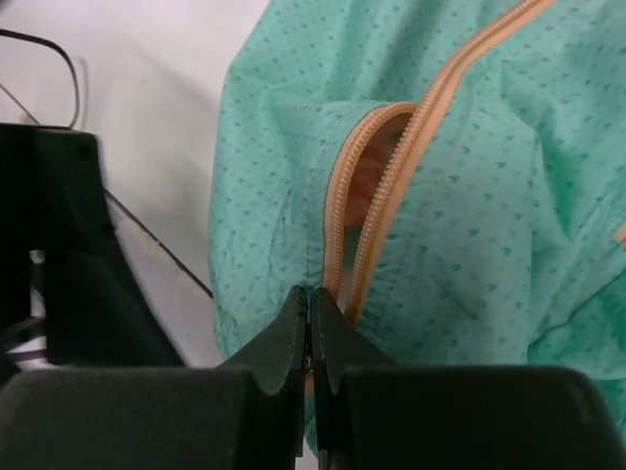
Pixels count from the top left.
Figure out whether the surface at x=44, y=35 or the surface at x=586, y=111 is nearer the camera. The surface at x=586, y=111
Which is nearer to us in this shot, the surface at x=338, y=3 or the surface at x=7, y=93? The surface at x=338, y=3
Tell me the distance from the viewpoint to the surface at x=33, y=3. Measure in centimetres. ~42.0cm
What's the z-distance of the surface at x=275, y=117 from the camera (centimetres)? ~18.6cm
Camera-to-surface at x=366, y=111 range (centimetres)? ~14.3cm
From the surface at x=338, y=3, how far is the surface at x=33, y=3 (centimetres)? ~39.2cm
